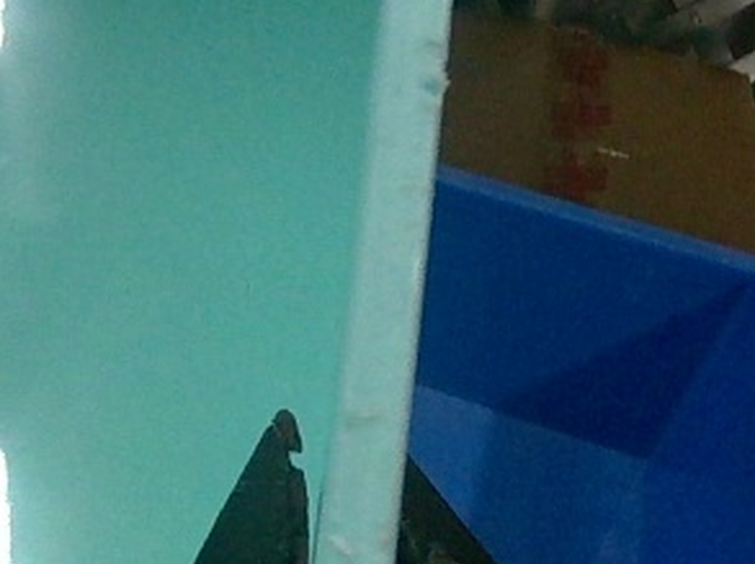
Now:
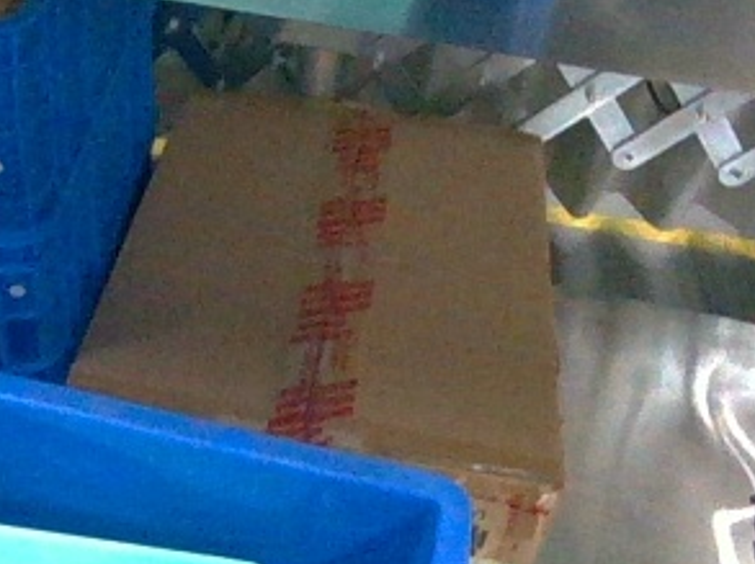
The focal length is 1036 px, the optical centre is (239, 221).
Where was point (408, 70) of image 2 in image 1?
[622, 5]
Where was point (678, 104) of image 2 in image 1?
out of view
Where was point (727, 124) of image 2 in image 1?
out of view
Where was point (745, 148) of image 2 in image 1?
out of view
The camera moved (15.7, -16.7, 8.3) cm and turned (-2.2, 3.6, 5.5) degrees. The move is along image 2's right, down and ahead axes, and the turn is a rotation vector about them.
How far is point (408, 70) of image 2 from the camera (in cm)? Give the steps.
Same point in image 1: (622, 5)
Lens distortion: small
Without the rotation = (622, 5) rotated by (2.2, -3.6, -5.5) degrees = (529, -64)
Disparity in y = -64 − 70 = -134 px
Pixels from centre = -64 − 221 = -285 px
Depth = (focal length × move down − pixels from centre × move ahead) ÷ disparity = (1036 × (-16.7) − (-285) × 8.3) ÷ (-134) = (-17301.2 − (-2365.5)) ÷ (-134) = -14935.7 ÷ (-134) = 111.5 cm
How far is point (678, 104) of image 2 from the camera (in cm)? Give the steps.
Same point in image 1: out of view, so can't triangulate
Depth by eye ≈ 107.8 cm
